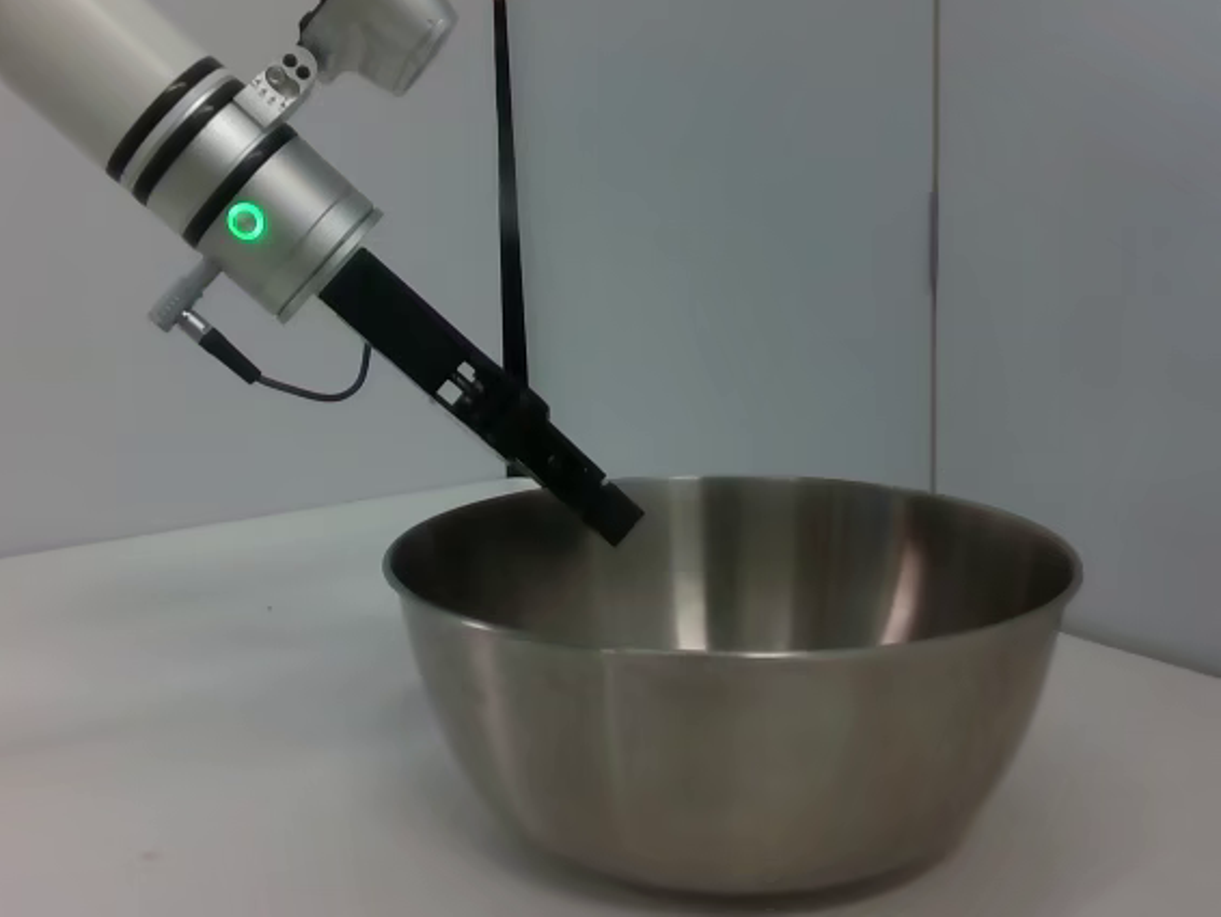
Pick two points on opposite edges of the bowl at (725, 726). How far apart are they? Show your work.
Physical span ~ 18.3 cm
Edge pixels: (426, 686), (1043, 686)
Span in the image = 1043 - 426 = 617 px
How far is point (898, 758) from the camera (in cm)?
35.6
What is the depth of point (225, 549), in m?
0.82
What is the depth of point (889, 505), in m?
0.49
